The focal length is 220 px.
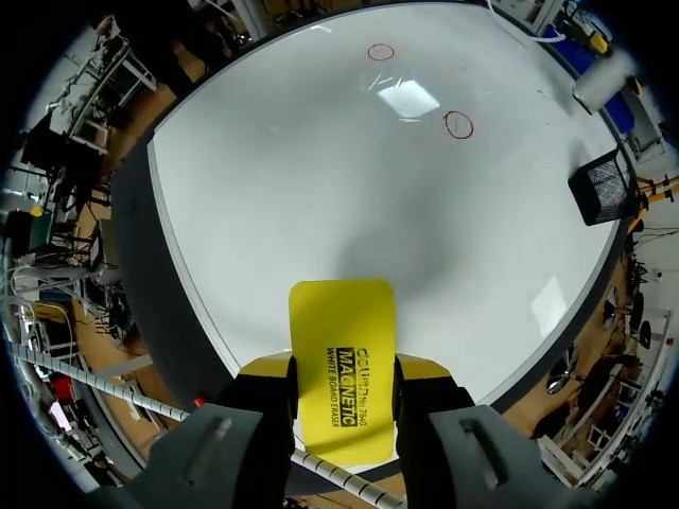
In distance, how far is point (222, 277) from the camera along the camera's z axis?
0.201m

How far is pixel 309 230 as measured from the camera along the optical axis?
0.195 meters

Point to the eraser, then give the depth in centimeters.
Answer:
(342, 366), 8.8 centimeters

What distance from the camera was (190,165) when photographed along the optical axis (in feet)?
0.700

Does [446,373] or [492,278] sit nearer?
[446,373]

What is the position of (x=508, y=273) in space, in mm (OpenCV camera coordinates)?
(161, 13, 177)

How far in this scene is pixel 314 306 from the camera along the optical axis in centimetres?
9.3

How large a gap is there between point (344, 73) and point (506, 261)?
278 mm

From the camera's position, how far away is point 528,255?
0.574 feet

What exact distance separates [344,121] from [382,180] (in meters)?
0.079

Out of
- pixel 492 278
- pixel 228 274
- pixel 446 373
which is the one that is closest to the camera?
pixel 446 373

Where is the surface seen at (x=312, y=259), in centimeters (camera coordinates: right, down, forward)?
(-2.8, 0.0, 19.4)

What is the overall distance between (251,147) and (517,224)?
0.291 meters

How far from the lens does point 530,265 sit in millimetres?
174

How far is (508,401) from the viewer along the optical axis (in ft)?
0.557

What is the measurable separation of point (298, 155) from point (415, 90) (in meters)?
0.156

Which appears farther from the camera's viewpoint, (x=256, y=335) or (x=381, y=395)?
(x=256, y=335)

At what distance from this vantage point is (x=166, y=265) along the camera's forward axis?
0.210 meters
